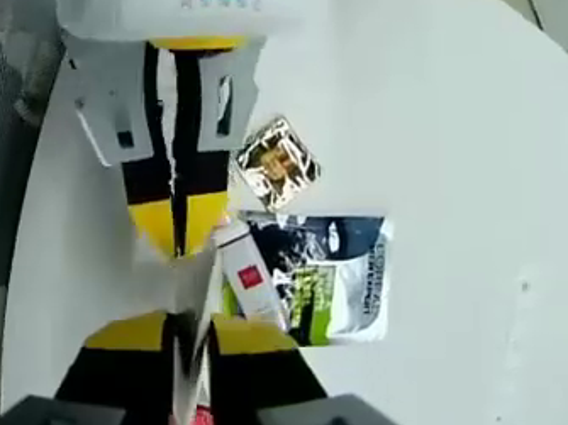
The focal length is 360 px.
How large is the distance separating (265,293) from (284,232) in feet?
0.193

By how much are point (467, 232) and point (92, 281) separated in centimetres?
37.8

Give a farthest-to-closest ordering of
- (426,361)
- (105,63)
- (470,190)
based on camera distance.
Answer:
(470,190), (426,361), (105,63)

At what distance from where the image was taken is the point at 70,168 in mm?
243

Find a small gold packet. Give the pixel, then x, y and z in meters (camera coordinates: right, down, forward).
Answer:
(275, 160), at (-0.007, -0.044, 0.300)

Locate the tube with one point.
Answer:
[194,319]

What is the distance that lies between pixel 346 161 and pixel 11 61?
366mm

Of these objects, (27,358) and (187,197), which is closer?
(187,197)

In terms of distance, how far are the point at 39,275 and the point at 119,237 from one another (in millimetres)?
74

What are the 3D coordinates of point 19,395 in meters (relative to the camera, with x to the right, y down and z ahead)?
(-0.202, 0.168, 0.210)

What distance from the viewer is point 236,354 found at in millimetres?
89

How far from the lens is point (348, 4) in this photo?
1.150 ft

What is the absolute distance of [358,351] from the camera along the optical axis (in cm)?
31.4

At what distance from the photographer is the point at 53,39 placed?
0.257 metres

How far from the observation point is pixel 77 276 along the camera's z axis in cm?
23.9

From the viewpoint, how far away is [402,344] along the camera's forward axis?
1.086 feet

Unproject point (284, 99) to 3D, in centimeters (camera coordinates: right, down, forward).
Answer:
(0.2, -10.0, 30.9)

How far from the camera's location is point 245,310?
0.253 meters

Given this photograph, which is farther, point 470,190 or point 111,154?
point 470,190
